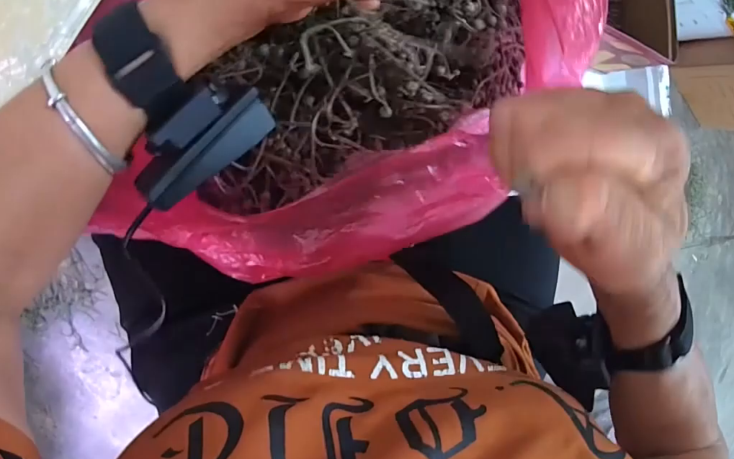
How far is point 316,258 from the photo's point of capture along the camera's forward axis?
0.866 ft

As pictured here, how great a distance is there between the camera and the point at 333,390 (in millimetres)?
203

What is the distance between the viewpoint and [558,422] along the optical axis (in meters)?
0.183

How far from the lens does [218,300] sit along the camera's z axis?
361 millimetres

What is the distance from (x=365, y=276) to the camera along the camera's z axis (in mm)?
373

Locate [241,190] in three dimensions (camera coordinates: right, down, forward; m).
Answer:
(-0.085, -0.028, 0.295)

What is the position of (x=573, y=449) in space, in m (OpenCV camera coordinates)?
(0.099, 0.098, 0.171)

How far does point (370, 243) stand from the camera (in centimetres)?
26.1

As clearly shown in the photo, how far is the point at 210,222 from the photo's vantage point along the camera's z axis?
0.796ft

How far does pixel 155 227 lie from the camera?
24.1cm

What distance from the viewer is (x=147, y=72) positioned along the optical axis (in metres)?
0.160
